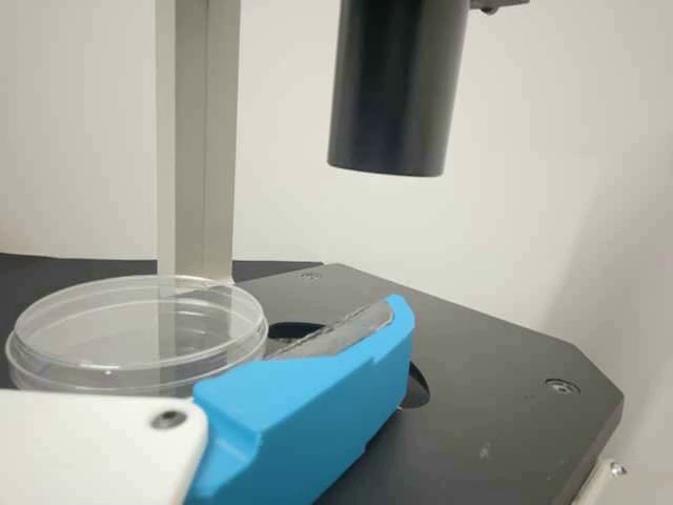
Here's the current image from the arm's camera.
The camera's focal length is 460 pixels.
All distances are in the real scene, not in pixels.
- measured distance point (345, 118) to point (373, 146): 15 millimetres.
- point (345, 118) depth (from camera): 164 millimetres.
- point (373, 146) depth estimate: 160 millimetres.
